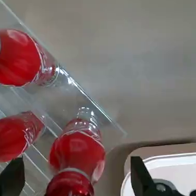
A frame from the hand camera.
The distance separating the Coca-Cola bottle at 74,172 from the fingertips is 3.6 centimeters.
